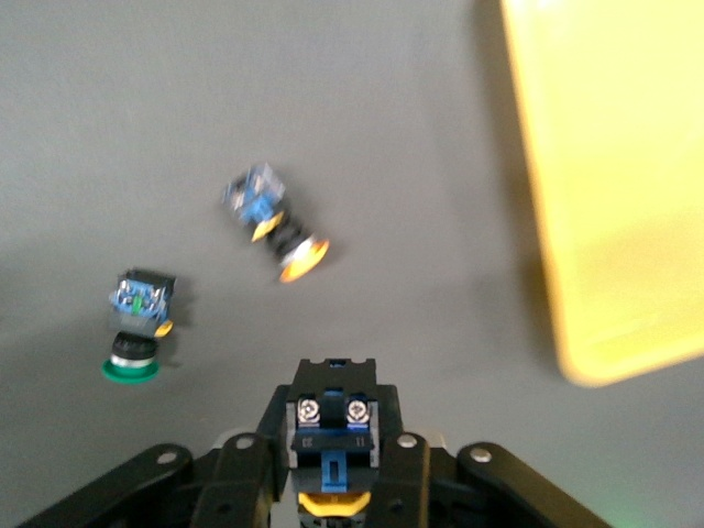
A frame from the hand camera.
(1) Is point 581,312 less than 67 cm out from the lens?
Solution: yes
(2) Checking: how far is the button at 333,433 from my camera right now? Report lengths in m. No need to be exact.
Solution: 0.12
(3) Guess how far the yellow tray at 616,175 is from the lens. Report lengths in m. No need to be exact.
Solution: 0.32
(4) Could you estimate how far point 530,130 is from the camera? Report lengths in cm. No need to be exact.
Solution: 28
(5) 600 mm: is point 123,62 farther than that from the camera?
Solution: no
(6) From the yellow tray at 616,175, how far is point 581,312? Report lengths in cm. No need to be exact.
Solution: 11
